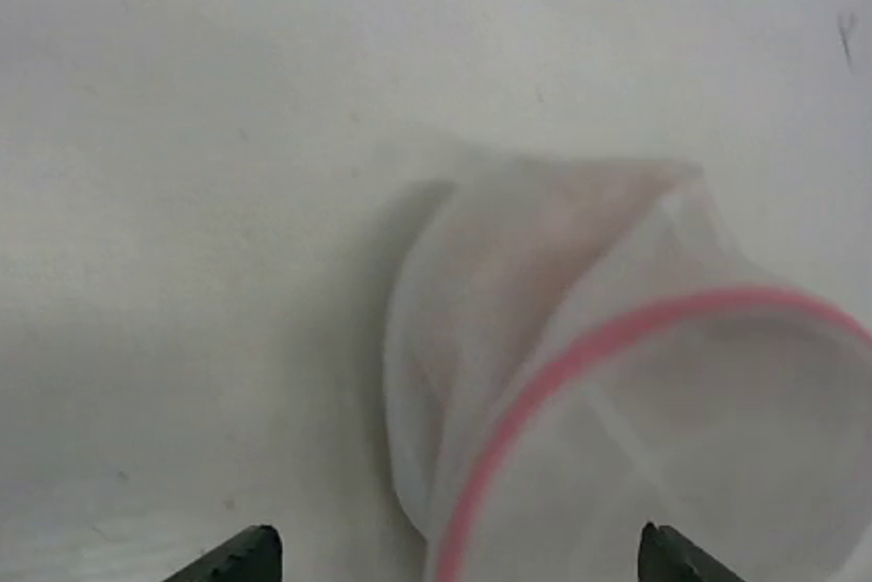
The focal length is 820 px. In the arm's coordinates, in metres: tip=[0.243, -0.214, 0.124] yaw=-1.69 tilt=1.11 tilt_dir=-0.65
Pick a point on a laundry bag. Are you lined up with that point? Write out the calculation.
Laundry bag: pixel (601, 375)
Spot straight below the gripper: (186, 498)
Gap right in the picture ≈ 0.073 m
Gap up in the picture ≈ 0.034 m
Picture right, in the arm's axes = (cos(yaw), sin(yaw)) = (cos(-1.69), sin(-1.69)) = (-0.119, -0.993)
Picture up, in the arm's axes = (-sin(yaw), cos(yaw)) = (0.993, -0.119)
Move = gap right · picture right + gap up · picture up = 0.073 · (-0.119, -0.993) + 0.034 · (0.993, -0.119) = (0.025, -0.077) m
Target = tip + move = (0.243, -0.214) + (0.025, -0.077) = (0.268, -0.291) m
Length of the move = √(0.025² + (-0.077)²) = 0.081 m
Lined up (within 0.02 m)? 0.081 ≥ 0.02, so no
